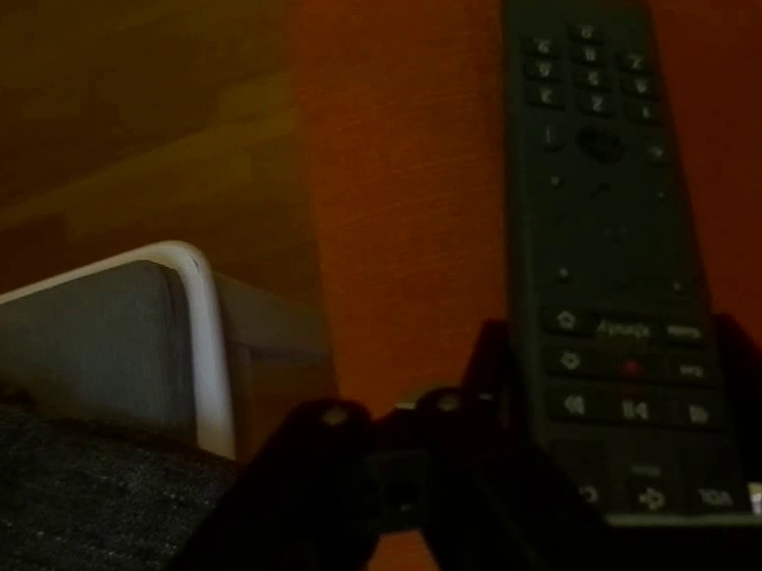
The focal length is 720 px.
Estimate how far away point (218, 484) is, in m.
0.431
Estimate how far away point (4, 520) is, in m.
0.399
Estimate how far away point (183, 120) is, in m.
1.151
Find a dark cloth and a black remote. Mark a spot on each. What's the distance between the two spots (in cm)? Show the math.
Dark cloth: pixel (22, 510), depth ≈ 40.2 cm
Black remote: pixel (612, 332), depth ≈ 14.8 cm
Gap in the image plane ≈ 30.8 cm
Depth gap = 40.2 − 14.8 = 25.4 cm
Distance = √(gap in the image plane² + depth gap²) = √(30.8² + 25.4²) = 39.9 cm
